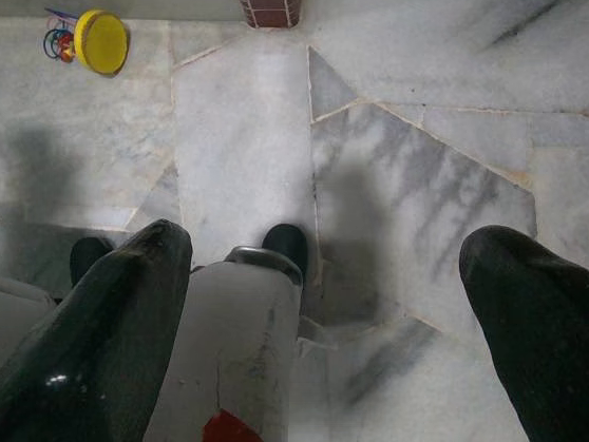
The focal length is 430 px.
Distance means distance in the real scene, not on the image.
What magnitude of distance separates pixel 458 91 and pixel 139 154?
0.48 metres

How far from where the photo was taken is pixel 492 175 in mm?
623

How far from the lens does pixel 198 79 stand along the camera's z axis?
640 millimetres

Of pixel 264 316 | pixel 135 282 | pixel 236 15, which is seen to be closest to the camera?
pixel 135 282

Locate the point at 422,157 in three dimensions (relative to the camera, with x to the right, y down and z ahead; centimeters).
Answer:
(18.5, -9.2, 62.6)

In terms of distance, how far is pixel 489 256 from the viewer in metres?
0.09

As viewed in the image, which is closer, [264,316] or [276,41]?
[264,316]

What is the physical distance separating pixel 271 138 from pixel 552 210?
418mm

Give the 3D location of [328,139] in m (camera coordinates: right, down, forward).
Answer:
(0.050, -0.119, 0.632)

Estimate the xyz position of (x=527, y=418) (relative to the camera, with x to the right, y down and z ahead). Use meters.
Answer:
(0.042, 0.036, 0.078)

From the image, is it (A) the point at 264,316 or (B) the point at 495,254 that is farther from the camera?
(A) the point at 264,316

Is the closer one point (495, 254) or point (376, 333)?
point (495, 254)

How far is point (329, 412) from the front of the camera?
634 millimetres

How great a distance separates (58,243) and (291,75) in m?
0.44

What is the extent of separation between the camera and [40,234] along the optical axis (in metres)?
0.66

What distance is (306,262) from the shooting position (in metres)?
0.63

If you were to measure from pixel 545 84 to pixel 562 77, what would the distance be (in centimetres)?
2.6

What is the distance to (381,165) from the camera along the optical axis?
2.063 ft

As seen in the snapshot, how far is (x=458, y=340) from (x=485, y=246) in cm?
59.0

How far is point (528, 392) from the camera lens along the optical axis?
0.08 meters

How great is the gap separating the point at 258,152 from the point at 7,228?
0.41 m

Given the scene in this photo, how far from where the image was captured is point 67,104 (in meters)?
0.65

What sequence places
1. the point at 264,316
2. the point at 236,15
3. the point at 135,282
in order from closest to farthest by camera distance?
the point at 135,282 → the point at 264,316 → the point at 236,15
